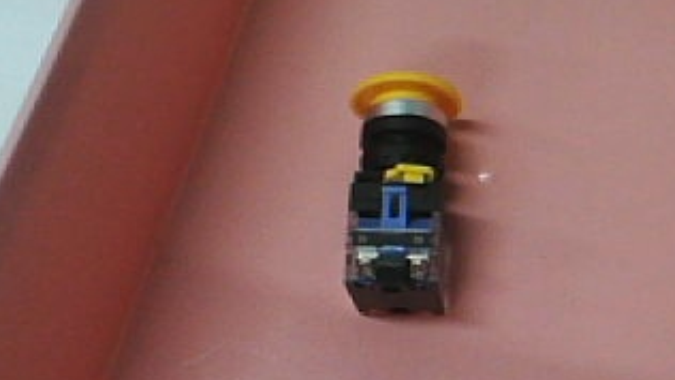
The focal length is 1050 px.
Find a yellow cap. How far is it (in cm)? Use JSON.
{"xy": [379, 88], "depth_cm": 34.9}
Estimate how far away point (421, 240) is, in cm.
32.4
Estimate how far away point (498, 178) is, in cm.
36.6
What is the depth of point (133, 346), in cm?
35.7
